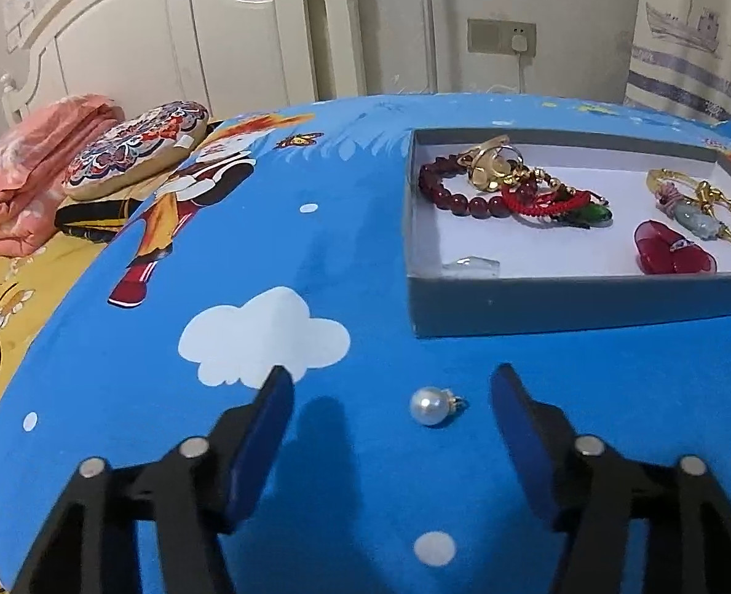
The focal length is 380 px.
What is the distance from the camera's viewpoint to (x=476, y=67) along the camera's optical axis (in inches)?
31.05

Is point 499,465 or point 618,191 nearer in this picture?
point 499,465

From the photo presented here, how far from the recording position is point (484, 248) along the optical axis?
0.191 meters

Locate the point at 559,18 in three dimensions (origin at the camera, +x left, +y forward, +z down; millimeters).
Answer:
(-465, 649, -681)

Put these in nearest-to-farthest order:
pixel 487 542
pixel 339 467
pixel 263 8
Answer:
pixel 487 542 → pixel 339 467 → pixel 263 8

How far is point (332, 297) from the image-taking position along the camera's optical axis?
182 mm

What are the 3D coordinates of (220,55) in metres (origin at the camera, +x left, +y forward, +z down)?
(0.400, 0.807, -0.631)

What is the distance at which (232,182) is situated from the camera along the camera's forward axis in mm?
303

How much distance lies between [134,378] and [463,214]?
0.662 ft

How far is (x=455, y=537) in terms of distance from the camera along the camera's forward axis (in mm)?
96

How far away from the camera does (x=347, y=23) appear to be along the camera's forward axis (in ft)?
2.325

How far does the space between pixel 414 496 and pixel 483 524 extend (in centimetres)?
2.4

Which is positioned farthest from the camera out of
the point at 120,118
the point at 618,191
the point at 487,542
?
the point at 120,118

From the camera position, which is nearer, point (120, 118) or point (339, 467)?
point (339, 467)

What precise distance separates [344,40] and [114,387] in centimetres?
87.3

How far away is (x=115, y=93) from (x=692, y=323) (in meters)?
1.392

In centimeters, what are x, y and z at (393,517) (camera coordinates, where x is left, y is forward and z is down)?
(-0.7, 10.4, 6.9)

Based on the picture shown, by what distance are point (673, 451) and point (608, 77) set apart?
1.026 metres

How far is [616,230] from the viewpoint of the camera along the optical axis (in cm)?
18.9

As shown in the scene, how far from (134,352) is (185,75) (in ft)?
3.335

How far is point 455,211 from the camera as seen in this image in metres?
0.215

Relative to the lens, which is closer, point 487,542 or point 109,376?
point 487,542

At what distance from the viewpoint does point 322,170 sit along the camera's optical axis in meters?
0.295
